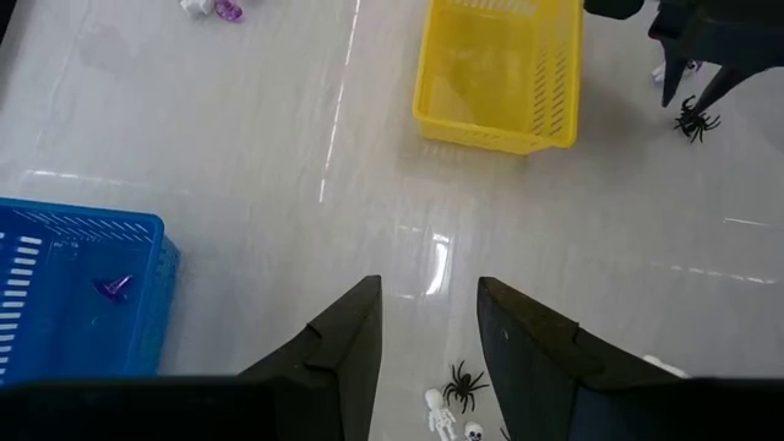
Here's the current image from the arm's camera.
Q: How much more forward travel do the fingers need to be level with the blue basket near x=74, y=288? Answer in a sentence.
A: Ignoring sideways offset, the blue basket near x=74, y=288 is ahead of the fingertips along the tool axis by 0.142 m.
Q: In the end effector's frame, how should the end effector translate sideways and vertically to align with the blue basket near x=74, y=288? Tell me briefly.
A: Move 0.232 m to the left and 0.078 m down.
